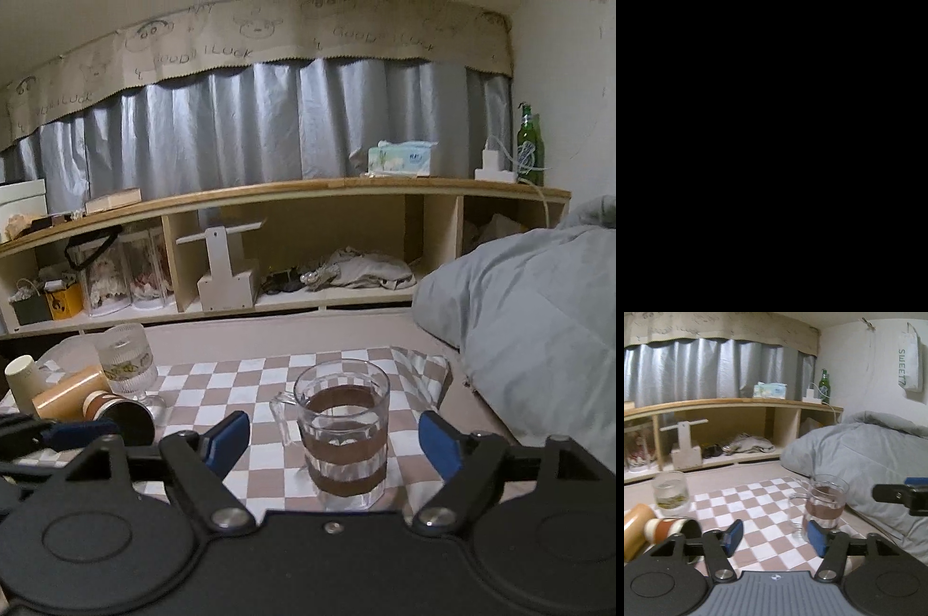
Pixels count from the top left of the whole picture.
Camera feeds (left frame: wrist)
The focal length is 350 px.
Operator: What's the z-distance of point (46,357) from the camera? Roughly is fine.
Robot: Around 73 cm.
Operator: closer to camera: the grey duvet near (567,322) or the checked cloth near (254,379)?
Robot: The grey duvet is nearer the lens.
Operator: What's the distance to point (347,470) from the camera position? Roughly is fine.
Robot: Approximately 26 cm.
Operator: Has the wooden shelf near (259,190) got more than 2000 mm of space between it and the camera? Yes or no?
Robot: no
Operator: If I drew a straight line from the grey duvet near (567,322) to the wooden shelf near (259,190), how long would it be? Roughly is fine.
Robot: Straight line: 64 cm.
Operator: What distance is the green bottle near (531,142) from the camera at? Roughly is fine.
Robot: Estimated at 79 cm.
